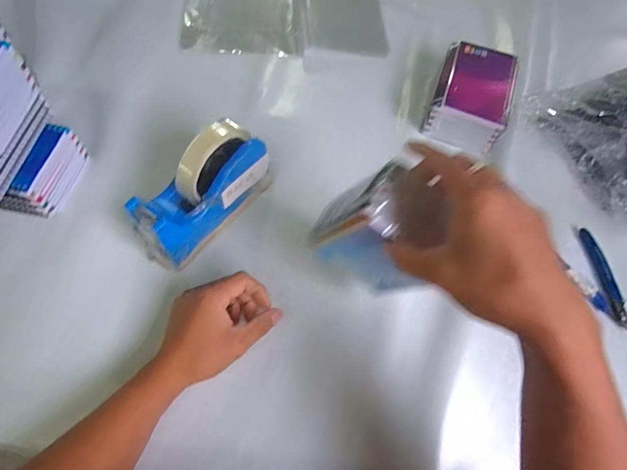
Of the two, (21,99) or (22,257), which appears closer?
(21,99)

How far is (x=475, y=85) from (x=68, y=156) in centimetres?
50.2

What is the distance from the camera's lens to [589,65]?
649mm

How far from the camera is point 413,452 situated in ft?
1.20

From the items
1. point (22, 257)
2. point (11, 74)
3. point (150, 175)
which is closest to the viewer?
point (11, 74)

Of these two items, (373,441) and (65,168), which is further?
(65,168)

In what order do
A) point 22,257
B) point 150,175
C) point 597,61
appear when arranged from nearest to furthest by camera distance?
point 22,257
point 150,175
point 597,61

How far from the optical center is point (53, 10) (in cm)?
55.0

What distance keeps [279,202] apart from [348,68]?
253mm

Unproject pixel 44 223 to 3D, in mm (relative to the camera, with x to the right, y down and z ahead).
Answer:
(-299, -14, 429)

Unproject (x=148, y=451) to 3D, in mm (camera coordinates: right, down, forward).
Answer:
(-145, 189, 351)

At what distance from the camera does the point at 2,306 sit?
40.2 cm

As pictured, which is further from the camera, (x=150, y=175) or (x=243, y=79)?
(x=243, y=79)

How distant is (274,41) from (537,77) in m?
0.40

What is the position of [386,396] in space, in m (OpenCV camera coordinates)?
(0.069, 0.153, 0.384)

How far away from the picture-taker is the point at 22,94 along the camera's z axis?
1.147ft

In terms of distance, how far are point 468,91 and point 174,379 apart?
0.47m

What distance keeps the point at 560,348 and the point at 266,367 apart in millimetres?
259

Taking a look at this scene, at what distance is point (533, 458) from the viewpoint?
24.9 centimetres

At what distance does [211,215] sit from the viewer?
1.359 feet

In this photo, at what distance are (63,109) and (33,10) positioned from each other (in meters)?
0.19

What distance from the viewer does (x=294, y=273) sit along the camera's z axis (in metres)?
0.43

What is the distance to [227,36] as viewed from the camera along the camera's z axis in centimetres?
57.3
